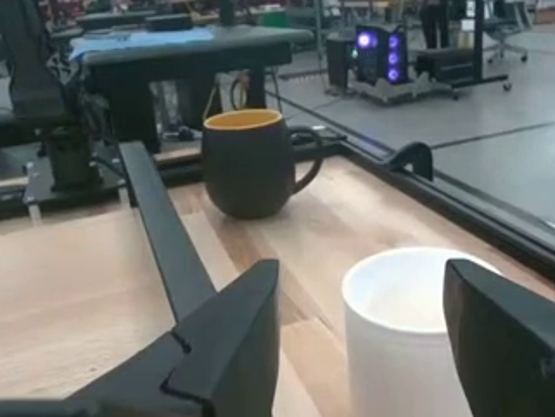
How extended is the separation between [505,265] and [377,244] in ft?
0.40

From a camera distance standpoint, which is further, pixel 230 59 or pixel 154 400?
pixel 230 59

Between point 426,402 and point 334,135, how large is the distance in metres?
0.61

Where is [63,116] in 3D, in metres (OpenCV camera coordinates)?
(-0.256, -0.111, 0.681)

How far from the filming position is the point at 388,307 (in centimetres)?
32.7

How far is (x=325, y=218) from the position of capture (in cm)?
61.7

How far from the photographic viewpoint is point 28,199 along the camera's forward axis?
71.1cm

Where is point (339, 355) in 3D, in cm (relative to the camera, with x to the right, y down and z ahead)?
(4.5, 10.3, 39.8)

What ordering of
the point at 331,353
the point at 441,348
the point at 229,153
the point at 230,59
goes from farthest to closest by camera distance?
the point at 230,59
the point at 229,153
the point at 331,353
the point at 441,348

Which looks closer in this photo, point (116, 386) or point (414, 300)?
point (116, 386)

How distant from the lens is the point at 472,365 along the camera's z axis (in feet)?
0.30

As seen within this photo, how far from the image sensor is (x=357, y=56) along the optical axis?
4857mm

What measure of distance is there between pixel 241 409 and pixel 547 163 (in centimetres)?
348.5

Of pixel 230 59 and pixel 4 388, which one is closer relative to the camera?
pixel 4 388

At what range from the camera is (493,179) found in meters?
3.04

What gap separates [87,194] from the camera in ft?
2.35

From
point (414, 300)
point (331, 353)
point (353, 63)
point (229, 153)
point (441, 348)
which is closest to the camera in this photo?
point (441, 348)

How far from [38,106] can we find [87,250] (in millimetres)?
206

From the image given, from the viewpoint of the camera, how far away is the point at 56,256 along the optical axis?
1.850 feet

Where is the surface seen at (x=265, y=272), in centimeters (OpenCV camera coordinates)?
(-0.2, 1.1, 9.9)

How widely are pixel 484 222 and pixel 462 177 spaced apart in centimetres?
270.8

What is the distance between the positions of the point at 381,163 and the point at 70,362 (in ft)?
1.51

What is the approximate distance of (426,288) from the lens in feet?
1.09
